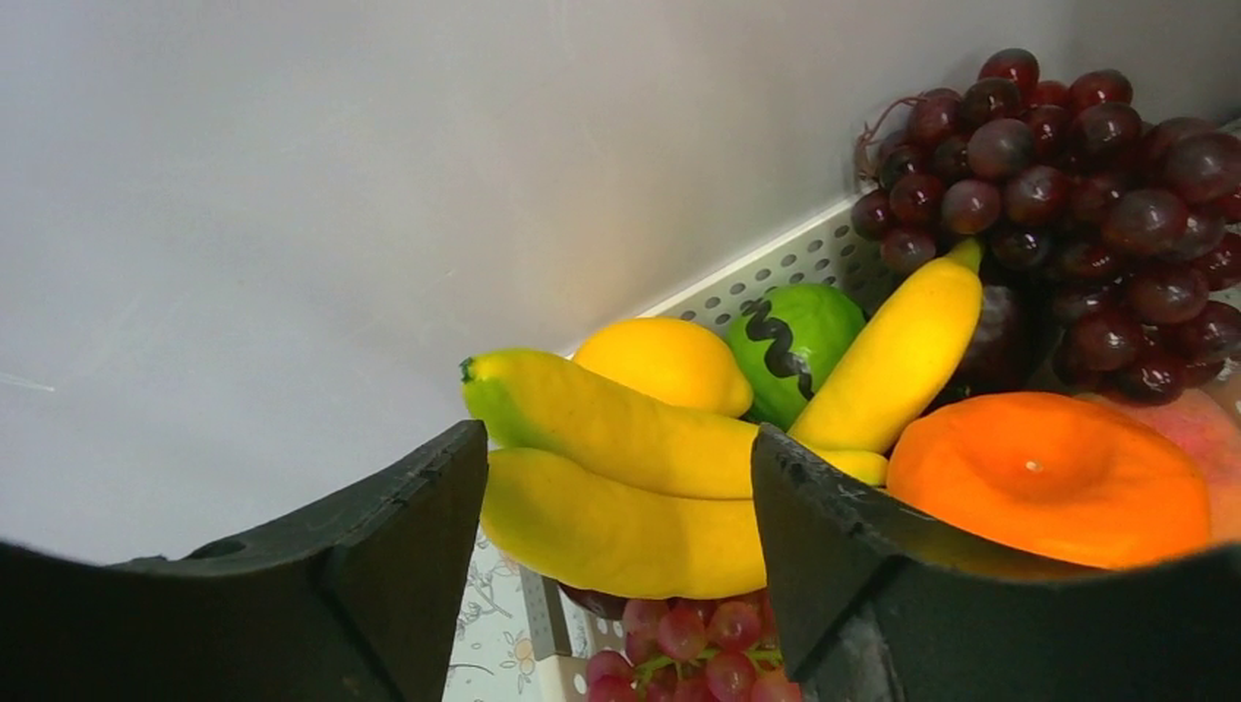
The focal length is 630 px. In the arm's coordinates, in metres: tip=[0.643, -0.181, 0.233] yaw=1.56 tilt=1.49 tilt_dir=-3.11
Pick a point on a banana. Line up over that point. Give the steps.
Banana: at (893, 369)
Going straight down, the gripper lands at: (719, 533)
Offset right in the picture ≈ 0.065 m
Offset up in the picture ≈ 0.058 m
Picture right, in the arm's axes = (cos(yaw), sin(yaw)) = (cos(1.56), sin(1.56)) = (0.011, 1.000)
Picture up, in the arm's axes = (-sin(yaw), cos(yaw)) = (-1.000, 0.011)
Move = offset right × picture right + offset up × picture up = 0.065 × (0.011, 1.000) + 0.058 × (-1.000, 0.011) = (-0.057, 0.066) m
Goal = tip + move = (0.643, -0.181) + (-0.057, 0.066) = (0.586, -0.115) m
Length of the move = √((-0.057)² + 0.066²) = 0.087 m
Lined up before the move (within 0.02 m)? 0.087 ≥ 0.02, so no
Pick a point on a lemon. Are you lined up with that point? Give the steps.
Lemon: at (657, 354)
Going straight down, the gripper lands at: (719, 533)
Offset right in the picture ≈ -0.026 m
Offset up in the picture ≈ 0.089 m
Picture right, in the arm's axes = (cos(yaw), sin(yaw)) = (cos(1.56), sin(1.56)) = (0.011, 1.000)
Picture up, in the arm's axes = (-sin(yaw), cos(yaw)) = (-1.000, 0.011)
Move = offset right × picture right + offset up × picture up = -0.026 × (0.011, 1.000) + 0.089 × (-1.000, 0.011) = (-0.089, -0.025) m
Goal = tip + move = (0.643, -0.181) + (-0.089, -0.025) = (0.554, -0.206) m
Length of the move = √((-0.089)² + (-0.025)²) = 0.092 m
Lined up (within 0.02 m)? 0.092 ≥ 0.02, so no
